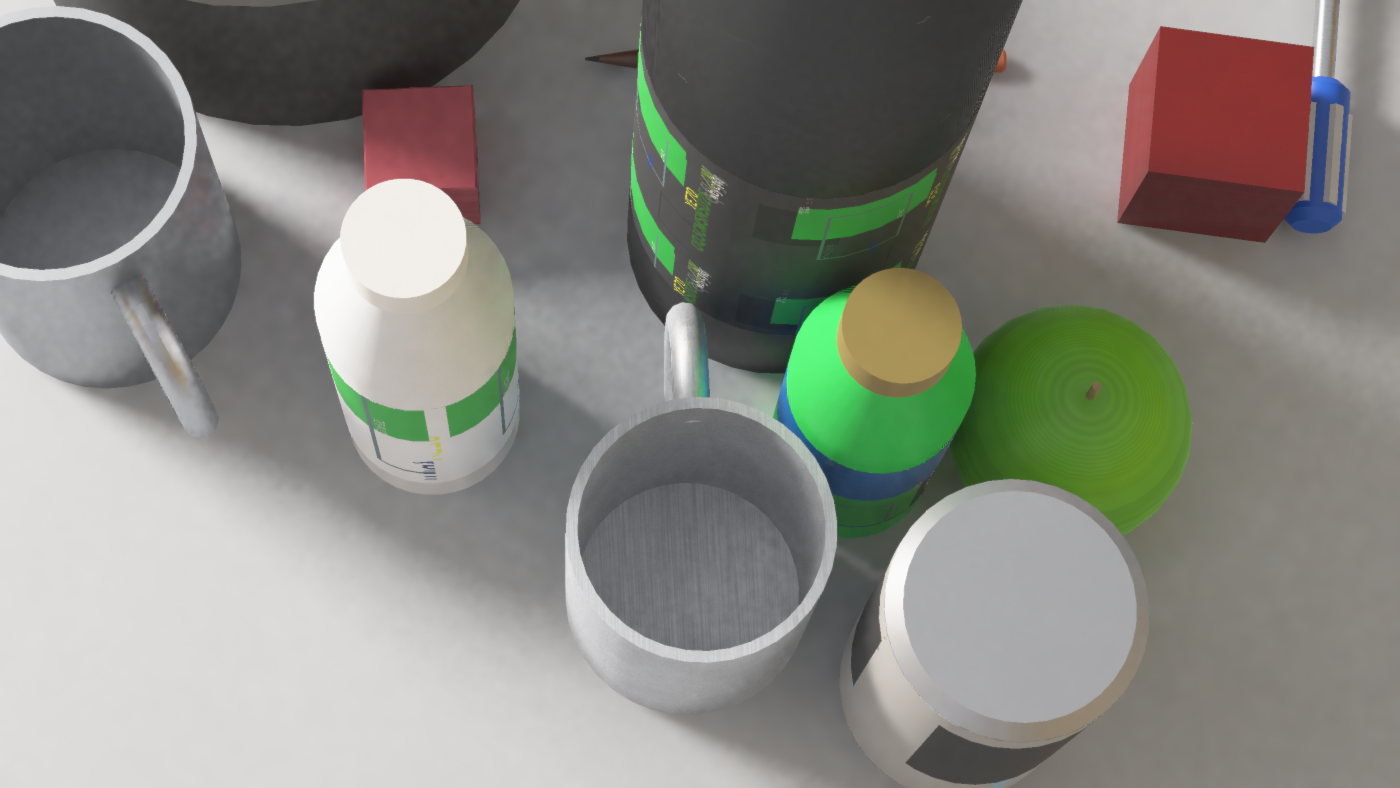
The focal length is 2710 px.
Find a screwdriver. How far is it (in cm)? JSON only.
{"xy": [1325, 133], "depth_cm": 81.6}
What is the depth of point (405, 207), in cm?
64.8
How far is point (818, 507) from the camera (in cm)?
71.6
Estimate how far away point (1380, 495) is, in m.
0.806
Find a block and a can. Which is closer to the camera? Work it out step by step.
Block: at (1216, 134), depth ≈ 78.5 cm
Can: at (993, 637), depth ≈ 66.4 cm
Comparison: 66.4 < 78.5
Closer to the camera: can
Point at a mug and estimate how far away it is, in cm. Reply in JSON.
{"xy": [695, 542], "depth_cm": 78.8}
